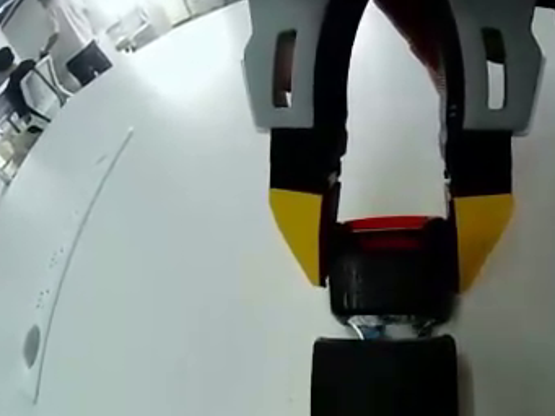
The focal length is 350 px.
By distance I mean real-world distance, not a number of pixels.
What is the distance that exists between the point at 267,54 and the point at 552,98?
0.197m

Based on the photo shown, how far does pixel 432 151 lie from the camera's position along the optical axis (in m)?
0.180

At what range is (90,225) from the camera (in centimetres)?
28.5

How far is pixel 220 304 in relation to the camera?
0.174 metres

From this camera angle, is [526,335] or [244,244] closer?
[526,335]

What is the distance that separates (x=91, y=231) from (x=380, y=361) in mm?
272

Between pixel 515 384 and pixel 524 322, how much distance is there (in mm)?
27

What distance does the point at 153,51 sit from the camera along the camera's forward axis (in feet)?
1.909

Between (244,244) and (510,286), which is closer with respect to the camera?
(510,286)

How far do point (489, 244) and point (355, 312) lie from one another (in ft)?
0.191

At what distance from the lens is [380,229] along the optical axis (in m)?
0.135

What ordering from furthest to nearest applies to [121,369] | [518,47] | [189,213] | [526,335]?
1. [189,213]
2. [121,369]
3. [526,335]
4. [518,47]

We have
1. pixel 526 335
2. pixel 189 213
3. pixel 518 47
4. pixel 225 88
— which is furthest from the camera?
pixel 225 88

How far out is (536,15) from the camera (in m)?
0.259

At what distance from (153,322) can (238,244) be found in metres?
0.068

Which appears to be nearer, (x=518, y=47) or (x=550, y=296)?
(x=518, y=47)

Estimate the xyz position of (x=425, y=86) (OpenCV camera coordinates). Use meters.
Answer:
(0.098, -0.091, 0.220)

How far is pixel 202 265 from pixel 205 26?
0.498 m

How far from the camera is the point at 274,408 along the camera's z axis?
5.13 inches

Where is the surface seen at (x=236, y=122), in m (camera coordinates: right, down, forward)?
(-0.035, -0.069, 0.273)

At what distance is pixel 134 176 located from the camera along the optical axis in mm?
295

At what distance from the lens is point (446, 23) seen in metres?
0.090

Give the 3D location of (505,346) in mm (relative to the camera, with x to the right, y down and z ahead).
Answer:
(88, 54, 106)
